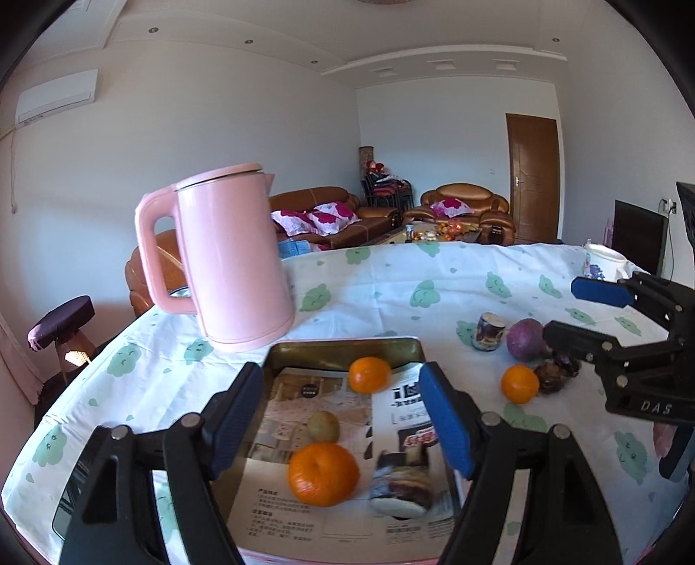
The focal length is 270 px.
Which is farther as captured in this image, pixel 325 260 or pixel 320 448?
pixel 325 260

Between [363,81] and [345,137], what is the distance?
114.7cm

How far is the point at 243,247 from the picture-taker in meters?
0.30

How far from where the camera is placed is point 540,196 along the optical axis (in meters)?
3.05

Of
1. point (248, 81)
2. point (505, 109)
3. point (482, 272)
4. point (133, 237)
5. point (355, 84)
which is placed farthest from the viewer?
point (355, 84)

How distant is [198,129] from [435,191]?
327.2 cm

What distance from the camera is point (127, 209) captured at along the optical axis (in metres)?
1.59

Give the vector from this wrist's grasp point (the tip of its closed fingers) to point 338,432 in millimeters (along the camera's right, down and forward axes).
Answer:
(-1, 72, 61)

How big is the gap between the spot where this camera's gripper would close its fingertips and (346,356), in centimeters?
13.2

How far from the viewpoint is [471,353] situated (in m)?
0.28

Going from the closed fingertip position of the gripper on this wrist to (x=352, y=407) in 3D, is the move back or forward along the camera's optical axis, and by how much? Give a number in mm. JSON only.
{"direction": "forward", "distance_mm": 98}

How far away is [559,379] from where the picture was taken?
185mm

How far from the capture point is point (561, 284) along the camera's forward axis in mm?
390

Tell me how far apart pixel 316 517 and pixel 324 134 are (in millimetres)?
4205

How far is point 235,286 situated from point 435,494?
0.29m

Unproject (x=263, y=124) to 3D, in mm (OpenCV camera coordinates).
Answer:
(-899, -2040, 2556)

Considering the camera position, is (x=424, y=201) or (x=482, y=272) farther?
(x=424, y=201)

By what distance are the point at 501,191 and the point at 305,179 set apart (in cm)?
299.9

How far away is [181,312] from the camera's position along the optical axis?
309 mm

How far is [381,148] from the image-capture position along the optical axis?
4101 millimetres

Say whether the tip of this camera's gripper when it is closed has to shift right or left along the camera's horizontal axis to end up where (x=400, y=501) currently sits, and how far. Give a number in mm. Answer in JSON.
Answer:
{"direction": "right", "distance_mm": 34}

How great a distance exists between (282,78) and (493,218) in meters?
3.31

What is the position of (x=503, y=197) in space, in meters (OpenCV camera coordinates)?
(2.404, -1.470, 3.181)

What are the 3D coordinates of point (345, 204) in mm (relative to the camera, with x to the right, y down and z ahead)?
(70, -1219, 3330)

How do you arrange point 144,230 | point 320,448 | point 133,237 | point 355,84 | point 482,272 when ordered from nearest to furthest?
point 320,448 → point 144,230 → point 482,272 → point 133,237 → point 355,84

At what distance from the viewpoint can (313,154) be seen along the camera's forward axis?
3.34 metres
